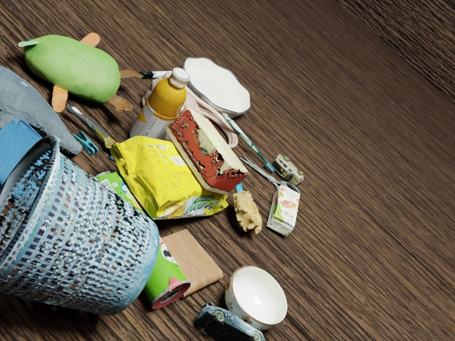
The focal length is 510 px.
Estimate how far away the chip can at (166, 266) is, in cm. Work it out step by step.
Opposite edges: (105, 171), (174, 301)
Physical size parallel to the image plane ~ 24.1 cm
Apparent size = sqrt((174 - 105)**2 + (301 - 171)**2) = 147 px
Depth = focal length * physical size / apparent size = 510 * 24.1 / 147 = 83.6 cm
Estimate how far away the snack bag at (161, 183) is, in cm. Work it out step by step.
Opposite edges: (125, 139), (204, 216)
Physical size parallel to the image plane ~ 20.4 cm
Apparent size = sqrt((204 - 125)**2 + (216 - 139)**2) = 110 px
Depth = focal length * physical size / apparent size = 510 * 20.4 / 110 = 94.6 cm
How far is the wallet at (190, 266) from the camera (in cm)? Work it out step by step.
Opposite edges: (182, 229), (203, 287)
Physical size parallel to the image plane ~ 10.8 cm
Apparent size = sqrt((203 - 182)**2 + (287 - 229)**2) = 62 px
Depth = focal length * physical size / apparent size = 510 * 10.8 / 62 = 88.8 cm
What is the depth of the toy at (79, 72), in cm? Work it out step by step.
Opposite edges: (18, 43), (133, 108)
Physical size parallel to the image plane ~ 27.1 cm
Apparent size = sqrt((133 - 18)**2 + (108 - 43)**2) = 132 px
Depth = focal length * physical size / apparent size = 510 * 27.1 / 132 = 104.7 cm
